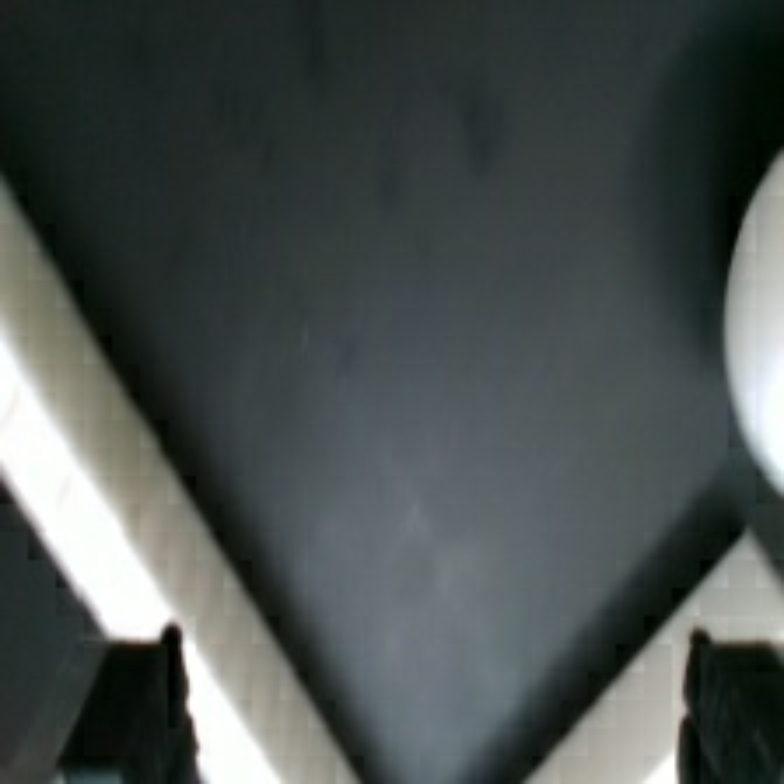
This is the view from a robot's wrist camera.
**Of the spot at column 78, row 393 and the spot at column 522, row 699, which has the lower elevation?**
The spot at column 522, row 699.

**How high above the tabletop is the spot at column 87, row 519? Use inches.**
Around 1.2 inches.

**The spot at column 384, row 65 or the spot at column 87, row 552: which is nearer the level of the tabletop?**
The spot at column 384, row 65.

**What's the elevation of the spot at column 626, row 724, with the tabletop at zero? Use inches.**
Around 0.6 inches.

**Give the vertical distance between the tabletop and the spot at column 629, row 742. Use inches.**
Around 0.8 inches.

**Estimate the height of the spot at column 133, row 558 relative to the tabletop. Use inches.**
Around 1.2 inches.

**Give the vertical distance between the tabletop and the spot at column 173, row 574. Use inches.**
Around 1.0 inches.

